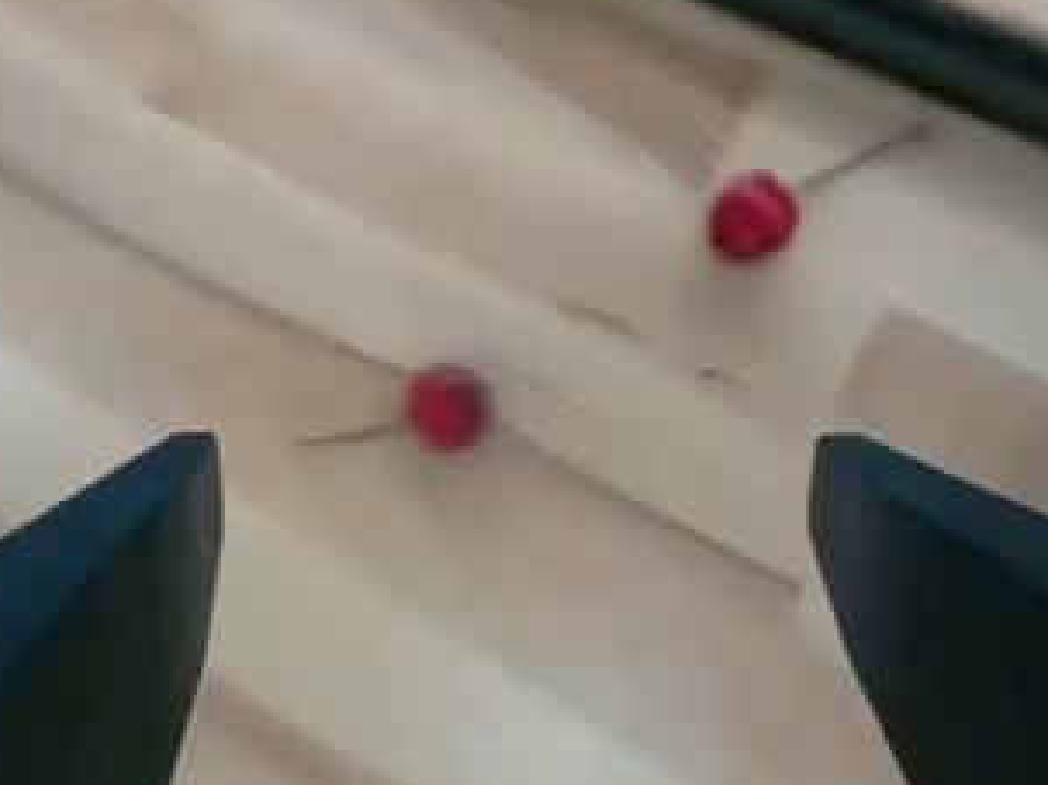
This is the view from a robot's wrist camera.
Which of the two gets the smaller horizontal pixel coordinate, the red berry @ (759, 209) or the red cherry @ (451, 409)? the red cherry
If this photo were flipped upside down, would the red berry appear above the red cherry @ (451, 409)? no
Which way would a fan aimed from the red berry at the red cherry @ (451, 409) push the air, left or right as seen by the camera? left
